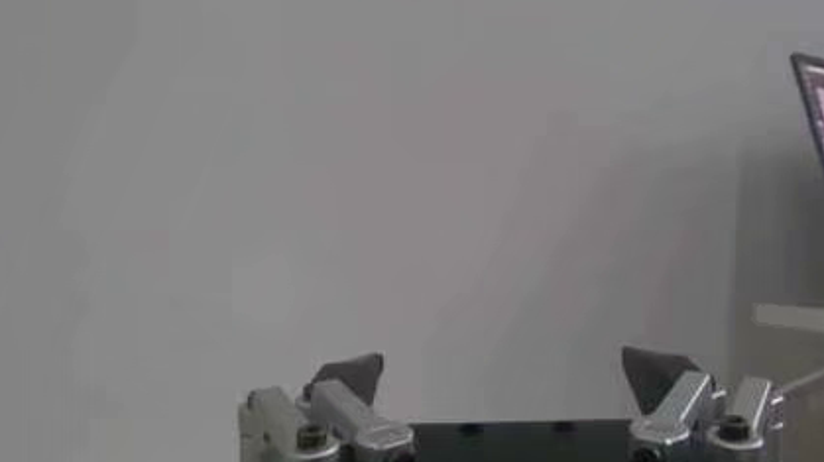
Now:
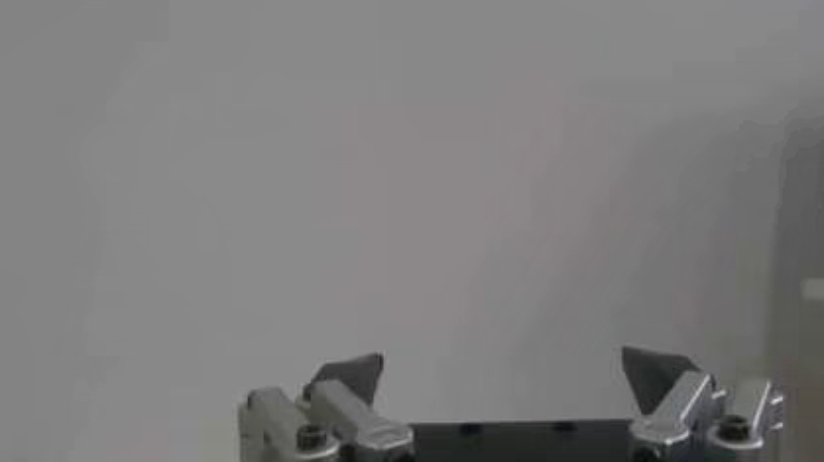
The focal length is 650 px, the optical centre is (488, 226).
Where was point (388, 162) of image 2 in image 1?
[355, 207]
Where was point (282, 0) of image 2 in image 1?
[252, 60]
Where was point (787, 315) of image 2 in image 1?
[746, 338]
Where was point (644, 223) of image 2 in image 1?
[603, 254]
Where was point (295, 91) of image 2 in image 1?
[266, 144]
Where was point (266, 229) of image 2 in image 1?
[241, 274]
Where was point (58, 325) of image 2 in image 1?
[46, 372]
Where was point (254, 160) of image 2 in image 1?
[229, 210]
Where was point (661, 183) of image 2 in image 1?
[619, 216]
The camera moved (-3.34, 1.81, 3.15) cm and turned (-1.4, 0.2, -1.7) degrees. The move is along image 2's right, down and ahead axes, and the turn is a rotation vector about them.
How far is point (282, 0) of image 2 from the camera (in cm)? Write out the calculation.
Match in image 1: (252, 60)
Lens distortion: small
With the camera's turn undone = (252, 60) rotated by (1.4, -0.2, 1.7) degrees = (253, 36)
Parallax in y = 36 - 0 = 36 px
Pixels from centre = 36 - 226 = -190 px
Depth = (focal length · move down - pixels from centre · move ahead) / parallax = (650 · 1.81 - (-190) · 3.15) / 36 = (1176.5 - (-598.5)) / 36 = 1775 / 36 = 49.3 cm
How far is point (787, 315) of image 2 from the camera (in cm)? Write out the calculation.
Match in image 1: (746, 338)
Lens distortion: small
With the camera's turn undone = (746, 338) rotated by (1.4, -0.2, 1.7) degrees = (739, 329)
Parallax in x = 739 - 787 = -48 px
Pixels from centre = 739 - 488 = 251 px
Depth = (focal length · move right - pixels from centre · move ahead) / parallax = (650 · (-3.34) - 251 · 3.15) / (-48) = (-2171 - 790.65) / (-48) = -2961.65 / (-48) = 61.7 cm
